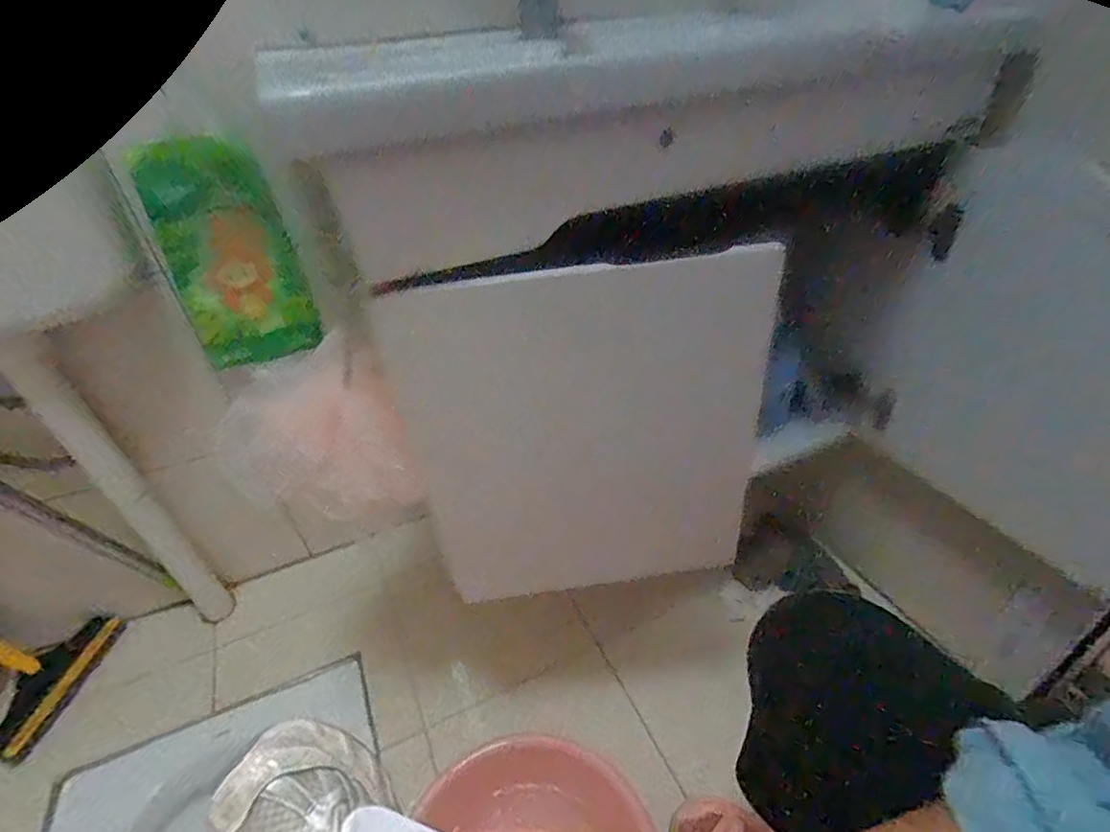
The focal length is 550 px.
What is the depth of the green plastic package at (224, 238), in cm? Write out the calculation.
Edge pixels: (177, 136), (272, 361)
Physical size ≈ 29.6 cm
Size in pixels = √((272 - 177)² + (361 - 136)²) = 244 px
Depth = focal length × physical size / size in pixels = 550 × 29.6 / 244 = 66.7 cm
